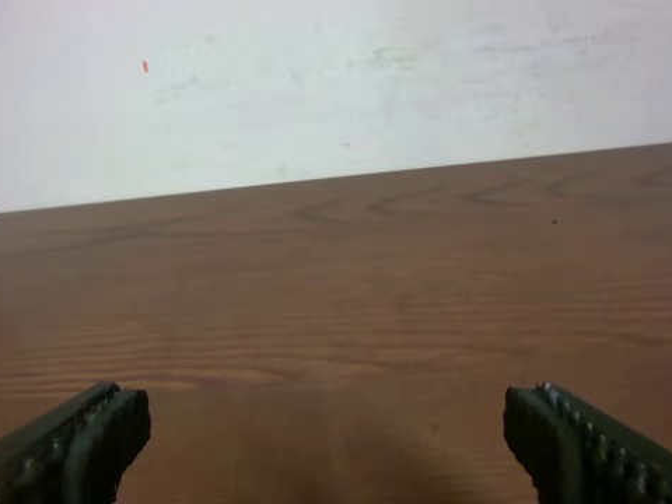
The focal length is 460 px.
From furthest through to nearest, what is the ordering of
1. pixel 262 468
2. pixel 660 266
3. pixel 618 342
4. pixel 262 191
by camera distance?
1. pixel 262 191
2. pixel 660 266
3. pixel 618 342
4. pixel 262 468

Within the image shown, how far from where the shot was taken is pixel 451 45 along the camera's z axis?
53.9 centimetres

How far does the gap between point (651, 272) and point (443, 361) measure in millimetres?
206

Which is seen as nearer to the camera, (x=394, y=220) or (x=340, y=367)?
(x=340, y=367)

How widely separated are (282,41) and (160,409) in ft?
1.383

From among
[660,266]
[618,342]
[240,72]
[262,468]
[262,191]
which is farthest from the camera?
[262,191]

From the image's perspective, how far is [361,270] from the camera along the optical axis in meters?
0.428

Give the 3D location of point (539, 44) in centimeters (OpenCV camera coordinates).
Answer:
(24.3, -24.8, 54.2)

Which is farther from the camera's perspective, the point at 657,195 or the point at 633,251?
the point at 657,195

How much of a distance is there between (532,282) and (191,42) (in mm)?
455

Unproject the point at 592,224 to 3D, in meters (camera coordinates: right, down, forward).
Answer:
(0.254, -0.027, 0.450)

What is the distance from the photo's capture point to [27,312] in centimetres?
42.7

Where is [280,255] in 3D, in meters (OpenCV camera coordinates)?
(-0.057, 0.004, 0.465)

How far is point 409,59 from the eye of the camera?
546 mm

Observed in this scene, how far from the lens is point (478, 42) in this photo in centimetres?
53.9

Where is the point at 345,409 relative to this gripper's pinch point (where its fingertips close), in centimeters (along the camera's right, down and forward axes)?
(0.8, 6.9, 20.2)

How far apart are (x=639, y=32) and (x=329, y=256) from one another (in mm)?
463

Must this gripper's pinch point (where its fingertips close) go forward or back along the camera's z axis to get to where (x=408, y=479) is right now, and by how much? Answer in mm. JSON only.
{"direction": "forward", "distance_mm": 158}

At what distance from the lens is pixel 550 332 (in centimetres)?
33.6

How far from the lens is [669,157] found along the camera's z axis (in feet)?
1.839

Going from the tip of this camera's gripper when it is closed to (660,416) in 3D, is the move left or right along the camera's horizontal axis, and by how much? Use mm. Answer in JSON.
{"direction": "right", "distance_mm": 194}

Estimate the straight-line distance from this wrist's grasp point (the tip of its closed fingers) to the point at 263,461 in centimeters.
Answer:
20.4

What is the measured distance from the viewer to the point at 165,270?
465 mm

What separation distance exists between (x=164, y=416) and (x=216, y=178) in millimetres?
378

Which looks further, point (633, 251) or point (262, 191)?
point (262, 191)

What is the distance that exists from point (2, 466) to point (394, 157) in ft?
1.912

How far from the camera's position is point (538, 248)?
1.404 ft
